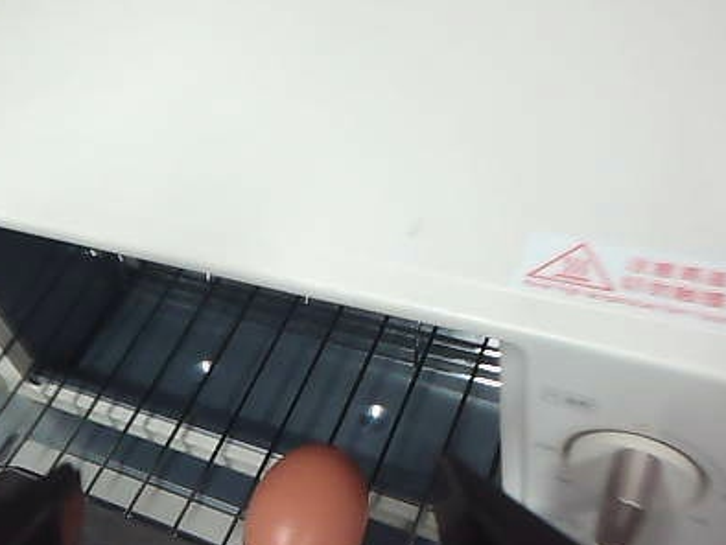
* **fingertip plane to the egg seen at <308, 507> (centimetres):** 15
* **the egg seen at <308, 507> sideways correction (centimetres; count right as positive):** 2
